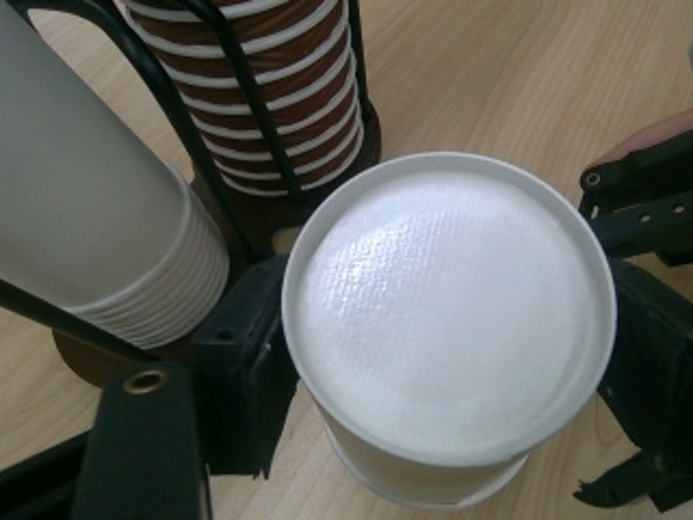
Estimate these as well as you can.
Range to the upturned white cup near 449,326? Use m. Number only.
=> 0.075
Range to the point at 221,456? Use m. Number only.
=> 0.074
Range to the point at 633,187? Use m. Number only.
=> 0.164
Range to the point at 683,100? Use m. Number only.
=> 0.265
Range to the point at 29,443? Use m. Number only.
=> 0.219
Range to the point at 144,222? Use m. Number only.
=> 0.173
